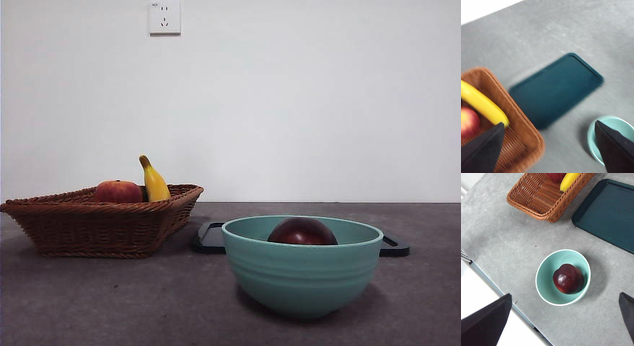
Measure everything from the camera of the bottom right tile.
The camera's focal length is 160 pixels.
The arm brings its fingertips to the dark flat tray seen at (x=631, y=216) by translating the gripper 15.6 centimetres right, 2.6 centimetres up and 29.3 centimetres forward.
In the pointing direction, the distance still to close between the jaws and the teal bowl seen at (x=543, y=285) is 21.6 centimetres.
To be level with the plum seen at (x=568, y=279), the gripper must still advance 18.0 centimetres.
